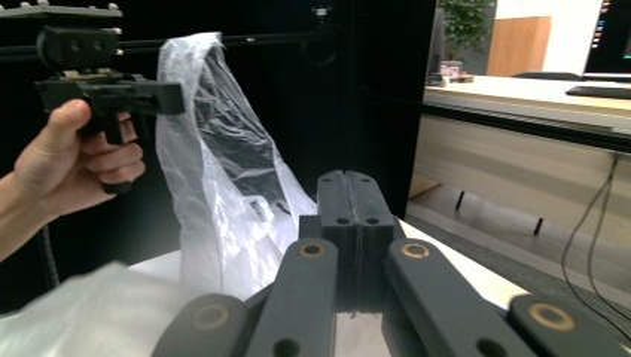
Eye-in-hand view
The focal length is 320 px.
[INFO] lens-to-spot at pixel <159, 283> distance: 20.4 inches
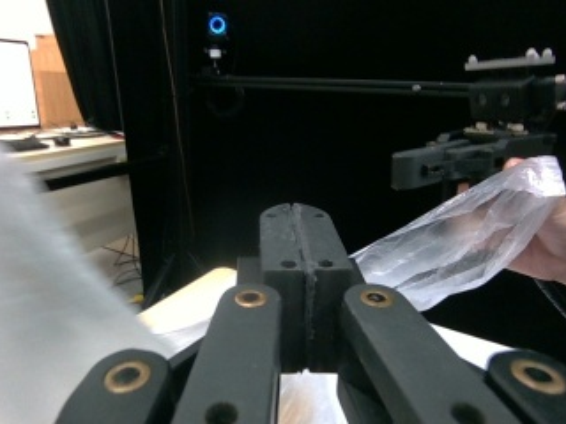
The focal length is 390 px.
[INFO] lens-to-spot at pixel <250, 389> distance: 1.9 inches
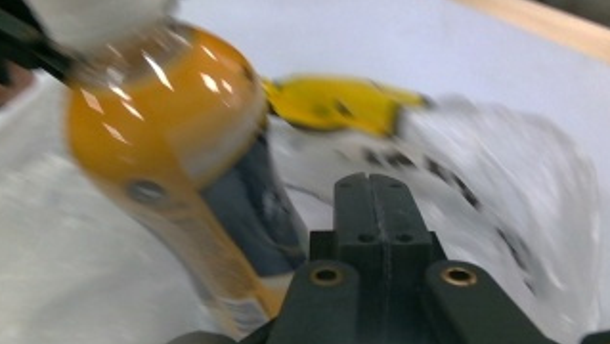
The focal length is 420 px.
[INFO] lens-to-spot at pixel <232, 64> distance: 4.7 inches
